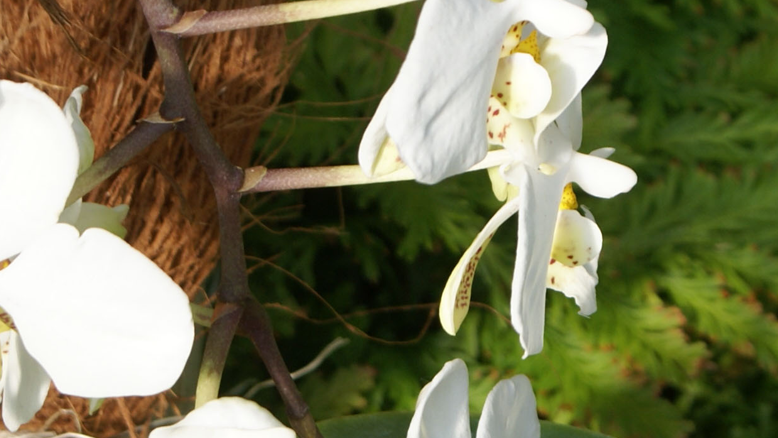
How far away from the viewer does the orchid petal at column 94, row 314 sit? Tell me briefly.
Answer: 20.6 cm from the camera.
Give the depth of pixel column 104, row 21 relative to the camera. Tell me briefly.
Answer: The depth is 25.5 cm.
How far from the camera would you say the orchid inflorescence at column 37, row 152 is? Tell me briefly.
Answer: Its depth is about 20.2 cm.
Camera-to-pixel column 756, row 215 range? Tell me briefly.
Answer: I'd say 35.2 cm.
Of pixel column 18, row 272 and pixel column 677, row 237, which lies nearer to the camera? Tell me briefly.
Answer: I'd say pixel column 18, row 272.
